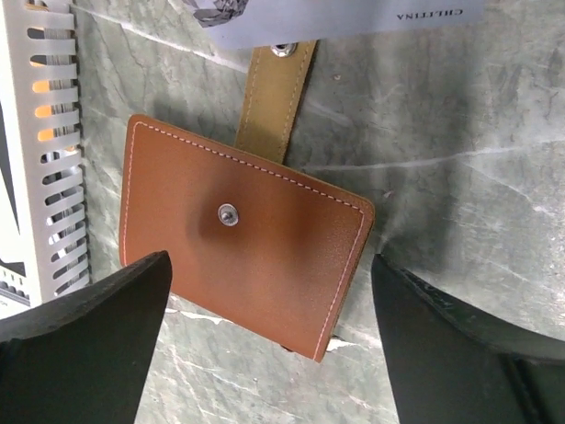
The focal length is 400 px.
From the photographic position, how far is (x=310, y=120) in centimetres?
14.6

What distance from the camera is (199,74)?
0.156m

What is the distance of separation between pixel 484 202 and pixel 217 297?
11.2 cm

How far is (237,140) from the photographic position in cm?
15.8

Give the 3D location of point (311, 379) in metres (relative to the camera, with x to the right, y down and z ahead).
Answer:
(0.014, 0.081, 0.190)

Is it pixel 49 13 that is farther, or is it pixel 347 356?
pixel 347 356

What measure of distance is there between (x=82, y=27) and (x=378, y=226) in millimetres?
148

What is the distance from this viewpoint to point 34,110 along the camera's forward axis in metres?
0.153

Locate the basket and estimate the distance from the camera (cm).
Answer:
(37, 129), 15.6 cm

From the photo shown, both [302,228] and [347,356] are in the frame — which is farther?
[347,356]

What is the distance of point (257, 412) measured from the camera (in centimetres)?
21.2

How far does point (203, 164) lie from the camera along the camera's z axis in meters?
0.151

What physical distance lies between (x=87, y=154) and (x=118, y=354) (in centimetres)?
12.1

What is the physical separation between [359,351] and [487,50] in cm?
12.7

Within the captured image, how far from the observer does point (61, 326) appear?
0.255 ft

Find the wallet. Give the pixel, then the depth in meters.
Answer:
(243, 257), 0.159 meters

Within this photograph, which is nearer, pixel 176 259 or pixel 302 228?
pixel 302 228

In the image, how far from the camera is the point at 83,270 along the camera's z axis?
0.213m

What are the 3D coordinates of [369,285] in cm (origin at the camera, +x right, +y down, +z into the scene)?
(3.6, 3.0, 16.1)
